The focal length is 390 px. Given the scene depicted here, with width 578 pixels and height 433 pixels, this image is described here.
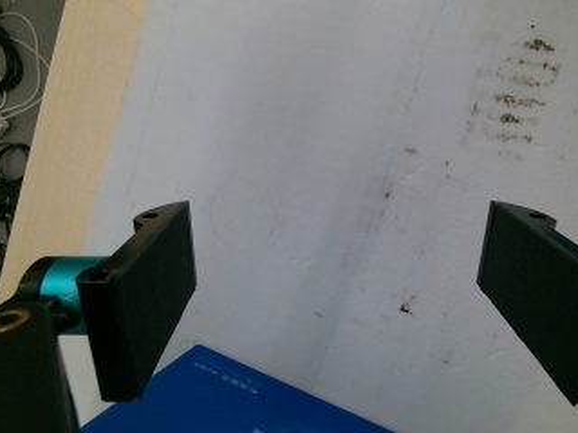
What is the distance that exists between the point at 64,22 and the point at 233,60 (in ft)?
0.552

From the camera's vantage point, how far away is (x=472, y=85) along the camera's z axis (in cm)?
23.7

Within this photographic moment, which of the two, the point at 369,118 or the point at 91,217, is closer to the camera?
the point at 369,118

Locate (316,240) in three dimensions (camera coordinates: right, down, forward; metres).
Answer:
(0.019, 0.017, 0.266)

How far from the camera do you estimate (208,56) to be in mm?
278

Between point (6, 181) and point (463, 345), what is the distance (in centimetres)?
127.1

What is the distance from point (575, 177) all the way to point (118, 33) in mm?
344

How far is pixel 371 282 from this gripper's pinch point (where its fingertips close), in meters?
0.156

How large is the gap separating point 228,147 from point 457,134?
0.502 feet

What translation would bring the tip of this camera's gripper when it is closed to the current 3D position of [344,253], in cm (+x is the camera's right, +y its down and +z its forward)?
(2.3, 1.9, 14.9)

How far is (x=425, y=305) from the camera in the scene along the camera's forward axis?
0.821 feet

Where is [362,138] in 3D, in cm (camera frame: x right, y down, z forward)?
(4.8, -5.2, 25.5)

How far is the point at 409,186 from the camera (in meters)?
0.249

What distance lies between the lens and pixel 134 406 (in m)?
0.215

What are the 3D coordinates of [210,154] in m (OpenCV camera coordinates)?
(-0.056, -0.045, 0.282)

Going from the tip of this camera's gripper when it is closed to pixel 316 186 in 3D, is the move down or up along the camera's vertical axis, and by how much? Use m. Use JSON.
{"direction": "up", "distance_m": 0.026}

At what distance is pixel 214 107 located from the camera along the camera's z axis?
27.9 centimetres

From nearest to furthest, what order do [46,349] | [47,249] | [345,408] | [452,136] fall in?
1. [46,349]
2. [452,136]
3. [345,408]
4. [47,249]

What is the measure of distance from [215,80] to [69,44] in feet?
0.488

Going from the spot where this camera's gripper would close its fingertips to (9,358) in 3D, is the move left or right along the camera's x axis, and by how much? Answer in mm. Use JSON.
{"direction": "left", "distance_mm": 55}

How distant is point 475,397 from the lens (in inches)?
9.64

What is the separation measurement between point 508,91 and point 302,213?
0.149 m

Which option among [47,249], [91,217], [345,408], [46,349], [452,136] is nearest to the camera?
[46,349]

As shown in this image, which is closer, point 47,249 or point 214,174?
point 214,174

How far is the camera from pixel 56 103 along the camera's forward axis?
33.5cm

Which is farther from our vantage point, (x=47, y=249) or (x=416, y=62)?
(x=47, y=249)

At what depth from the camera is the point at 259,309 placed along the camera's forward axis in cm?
27.8
